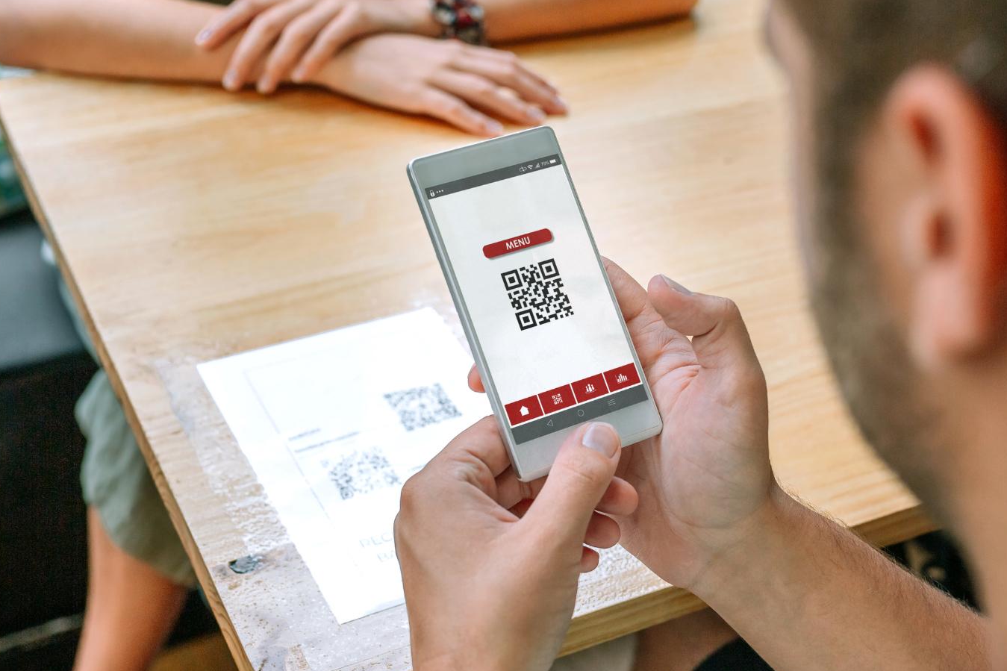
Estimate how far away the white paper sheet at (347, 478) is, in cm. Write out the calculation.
Endpoints: (260, 348), (403, 603)
Actual span ≈ 20.9 cm
Span in the image = sqrt((403 - 260)^2 + (603 - 348)^2) = 292 px
Focal length ≈ 1220 px
Distance = focal length * actual span / span in the image = 1220 * 20.9 / 292 = 87.3 cm
